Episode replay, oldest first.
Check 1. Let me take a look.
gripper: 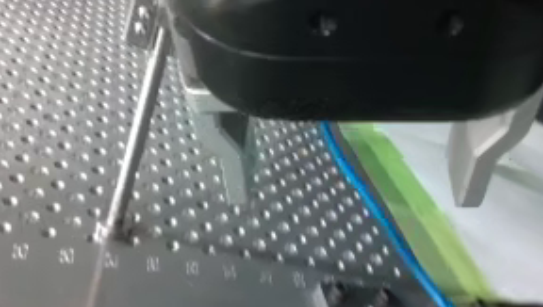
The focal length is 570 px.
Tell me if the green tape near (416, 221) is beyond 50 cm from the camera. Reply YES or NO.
NO
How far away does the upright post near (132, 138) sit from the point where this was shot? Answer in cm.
27.8 cm
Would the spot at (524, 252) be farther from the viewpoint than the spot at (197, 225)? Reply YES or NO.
YES
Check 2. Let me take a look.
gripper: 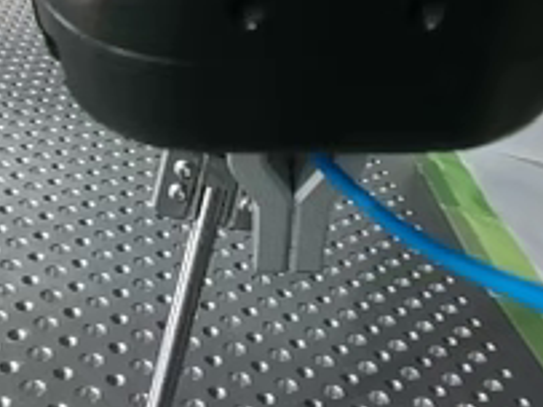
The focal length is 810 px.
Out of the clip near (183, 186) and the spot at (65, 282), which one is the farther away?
the spot at (65, 282)
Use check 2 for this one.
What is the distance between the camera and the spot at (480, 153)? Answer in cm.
68.8 cm
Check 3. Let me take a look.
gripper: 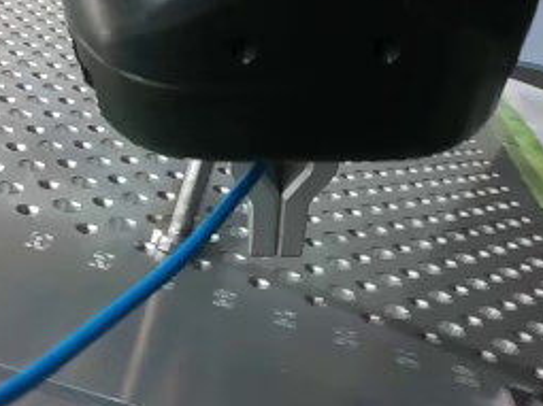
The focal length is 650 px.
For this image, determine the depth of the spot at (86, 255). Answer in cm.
19.7 cm
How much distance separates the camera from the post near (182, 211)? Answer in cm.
21.3 cm
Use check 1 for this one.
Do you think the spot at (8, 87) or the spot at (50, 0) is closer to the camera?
the spot at (8, 87)
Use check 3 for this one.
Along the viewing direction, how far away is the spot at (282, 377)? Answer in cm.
17.9 cm
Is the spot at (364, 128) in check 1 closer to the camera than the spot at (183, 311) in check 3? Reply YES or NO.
NO
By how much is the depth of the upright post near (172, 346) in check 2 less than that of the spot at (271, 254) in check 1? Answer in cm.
8.8 cm
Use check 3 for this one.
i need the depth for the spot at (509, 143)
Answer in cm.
49.2 cm
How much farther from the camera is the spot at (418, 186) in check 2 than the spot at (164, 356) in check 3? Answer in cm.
40.1 cm
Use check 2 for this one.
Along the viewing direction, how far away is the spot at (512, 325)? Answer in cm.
42.9 cm
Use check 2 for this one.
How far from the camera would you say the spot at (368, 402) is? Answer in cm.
33.7 cm
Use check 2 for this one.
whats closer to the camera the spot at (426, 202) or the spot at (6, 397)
the spot at (6, 397)
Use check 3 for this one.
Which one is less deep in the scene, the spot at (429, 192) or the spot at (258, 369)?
the spot at (258, 369)
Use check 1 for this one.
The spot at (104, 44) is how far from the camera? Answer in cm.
50.0 cm
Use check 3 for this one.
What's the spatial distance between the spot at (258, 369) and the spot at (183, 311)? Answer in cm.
2.8 cm
